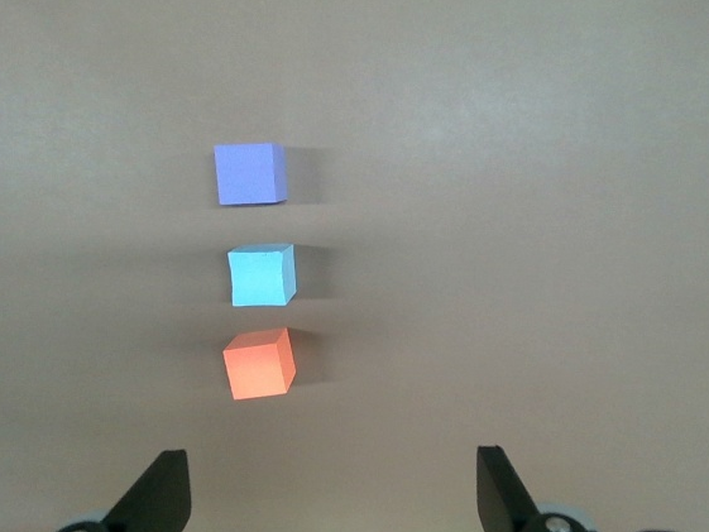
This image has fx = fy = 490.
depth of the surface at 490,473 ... 13cm
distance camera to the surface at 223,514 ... 66cm
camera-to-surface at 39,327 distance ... 62cm
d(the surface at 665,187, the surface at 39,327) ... 76cm
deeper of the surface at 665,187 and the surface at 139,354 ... The surface at 139,354
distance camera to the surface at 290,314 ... 59cm
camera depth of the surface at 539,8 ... 50cm
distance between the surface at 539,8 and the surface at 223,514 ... 73cm
